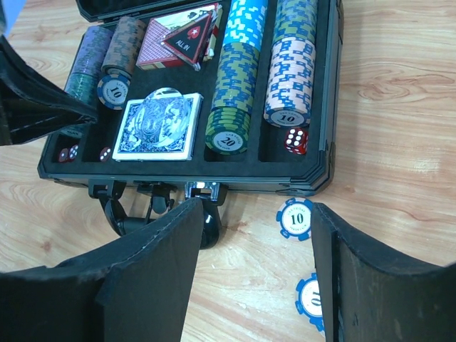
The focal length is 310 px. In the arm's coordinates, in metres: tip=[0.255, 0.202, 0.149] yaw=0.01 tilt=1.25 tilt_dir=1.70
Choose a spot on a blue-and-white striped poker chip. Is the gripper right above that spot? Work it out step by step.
Blue-and-white striped poker chip: pixel (292, 217)
Going straight down, the gripper lands at: (314, 240)
Error right in the image ~ -0.019 m
Error up in the image ~ 0.020 m
Image right, in the arm's axes = (cos(yaw), sin(yaw)) = (cos(0.01), sin(0.01)) = (1.000, 0.010)
Image up, in the arm's axes = (-sin(yaw), cos(yaw)) = (-0.010, 1.000)
Move = error right * image right + error up * image up = -0.019 * (1.000, 0.010) + 0.020 * (-0.010, 1.000) = (-0.019, 0.020) m
Goal = tip + move = (0.255, 0.202) + (-0.019, 0.020) = (0.236, 0.222) m
Distance to move = sqrt((-0.019)**2 + 0.020**2) = 0.028 m
Lined up (within 0.02 m)? 0.028 >= 0.02, so no
